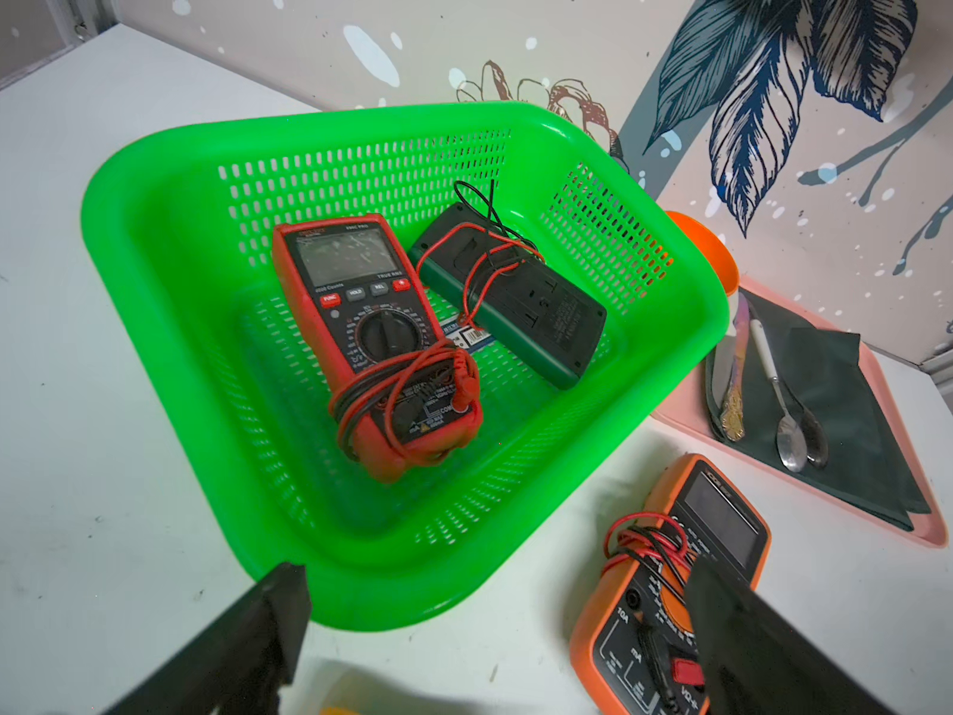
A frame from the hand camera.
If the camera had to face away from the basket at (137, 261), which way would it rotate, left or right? Right
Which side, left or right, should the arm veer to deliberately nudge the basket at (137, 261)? Left
